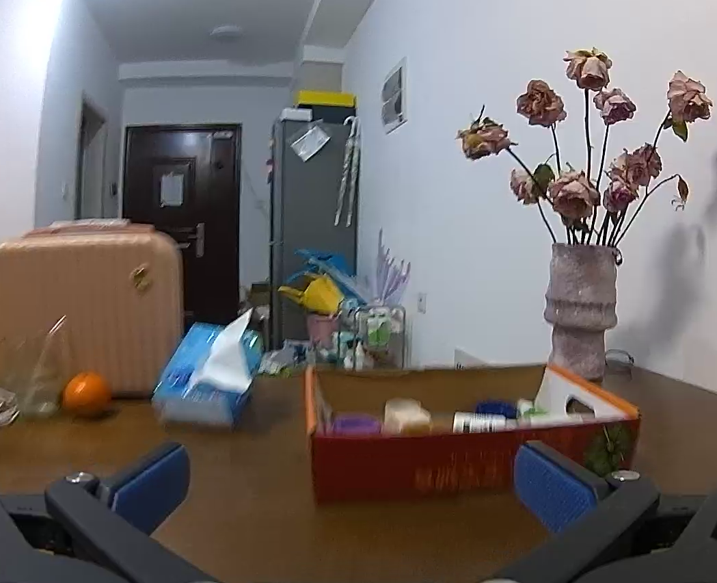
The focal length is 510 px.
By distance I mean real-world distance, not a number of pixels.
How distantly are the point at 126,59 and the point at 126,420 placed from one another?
15.075ft

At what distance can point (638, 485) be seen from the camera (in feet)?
0.285

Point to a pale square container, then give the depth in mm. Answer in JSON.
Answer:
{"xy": [408, 413], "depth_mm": 597}

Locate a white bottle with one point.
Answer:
[483,422]

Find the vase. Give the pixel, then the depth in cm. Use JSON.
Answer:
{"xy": [582, 313], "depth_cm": 82.1}

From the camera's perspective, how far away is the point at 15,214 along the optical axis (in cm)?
238.5

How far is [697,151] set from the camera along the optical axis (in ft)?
2.550

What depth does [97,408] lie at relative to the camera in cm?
59.2

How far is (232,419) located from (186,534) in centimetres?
23.3

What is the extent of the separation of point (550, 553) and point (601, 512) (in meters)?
0.018

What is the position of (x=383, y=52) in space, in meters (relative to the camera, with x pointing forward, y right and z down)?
(2.766, 0.149, -1.400)

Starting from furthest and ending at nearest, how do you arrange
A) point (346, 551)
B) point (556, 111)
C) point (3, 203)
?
point (3, 203) → point (556, 111) → point (346, 551)

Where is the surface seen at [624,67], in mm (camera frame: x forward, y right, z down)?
(952, 590, -507)

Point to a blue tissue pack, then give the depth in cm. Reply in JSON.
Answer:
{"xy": [210, 376], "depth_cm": 57.7}

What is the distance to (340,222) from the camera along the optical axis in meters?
3.361

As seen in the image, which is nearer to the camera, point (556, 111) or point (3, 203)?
point (556, 111)

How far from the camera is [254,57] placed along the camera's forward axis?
14.169ft

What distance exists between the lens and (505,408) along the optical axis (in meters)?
0.628

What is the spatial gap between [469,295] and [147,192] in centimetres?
386.0

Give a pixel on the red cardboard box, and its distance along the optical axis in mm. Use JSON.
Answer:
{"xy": [425, 470], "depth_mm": 417}

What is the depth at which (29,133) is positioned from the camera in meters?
2.370

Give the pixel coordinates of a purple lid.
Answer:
[357,425]
